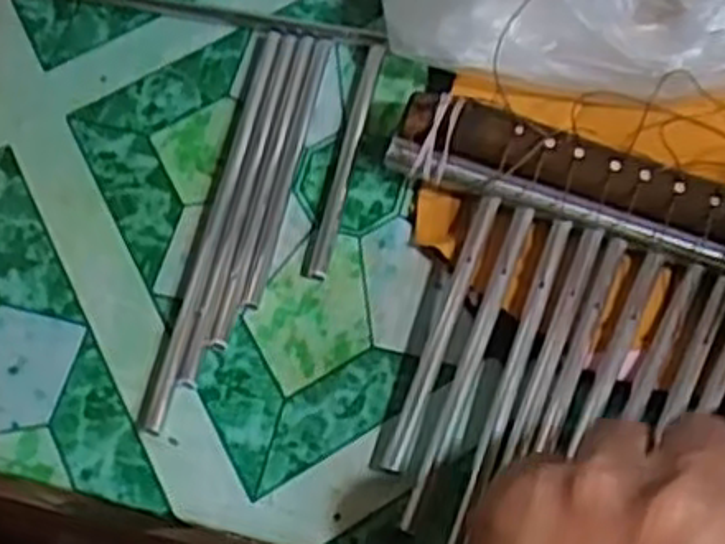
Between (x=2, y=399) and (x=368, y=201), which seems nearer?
(x=2, y=399)

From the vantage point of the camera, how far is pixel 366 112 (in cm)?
37.5

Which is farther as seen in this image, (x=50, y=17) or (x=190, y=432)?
(x=50, y=17)

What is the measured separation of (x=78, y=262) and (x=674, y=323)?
198 millimetres

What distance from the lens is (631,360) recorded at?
32.8 centimetres

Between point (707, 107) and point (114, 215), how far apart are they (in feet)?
0.697

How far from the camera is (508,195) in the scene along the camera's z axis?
0.346m

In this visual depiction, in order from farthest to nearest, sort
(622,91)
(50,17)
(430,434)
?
(50,17) → (622,91) → (430,434)

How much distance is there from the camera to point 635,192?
33.8 centimetres

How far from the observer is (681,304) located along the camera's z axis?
1.097 ft

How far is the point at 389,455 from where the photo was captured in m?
0.319

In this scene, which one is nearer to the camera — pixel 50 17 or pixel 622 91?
pixel 622 91

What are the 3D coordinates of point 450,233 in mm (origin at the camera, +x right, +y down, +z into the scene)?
(30, -13, 352)

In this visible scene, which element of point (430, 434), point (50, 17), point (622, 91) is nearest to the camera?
point (430, 434)

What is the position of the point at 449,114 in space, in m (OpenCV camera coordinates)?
(0.029, -0.053, 0.351)

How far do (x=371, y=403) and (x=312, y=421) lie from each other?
0.020 m

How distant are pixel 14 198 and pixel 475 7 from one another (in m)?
0.174

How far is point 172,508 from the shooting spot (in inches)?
12.37

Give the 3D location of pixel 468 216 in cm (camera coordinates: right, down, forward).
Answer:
(3.6, -1.9, 35.2)

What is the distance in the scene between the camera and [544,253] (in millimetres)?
342

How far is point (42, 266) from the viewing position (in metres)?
0.351

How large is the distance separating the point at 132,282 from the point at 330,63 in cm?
11.2

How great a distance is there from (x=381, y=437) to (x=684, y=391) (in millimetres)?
95
